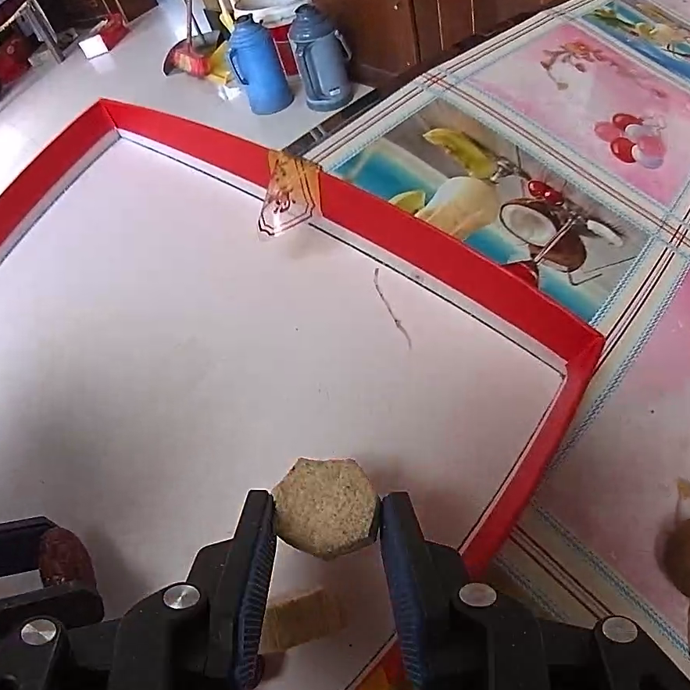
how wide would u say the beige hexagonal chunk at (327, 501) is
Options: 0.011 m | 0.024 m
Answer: 0.024 m
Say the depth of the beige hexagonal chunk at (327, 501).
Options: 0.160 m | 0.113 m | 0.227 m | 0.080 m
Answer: 0.113 m
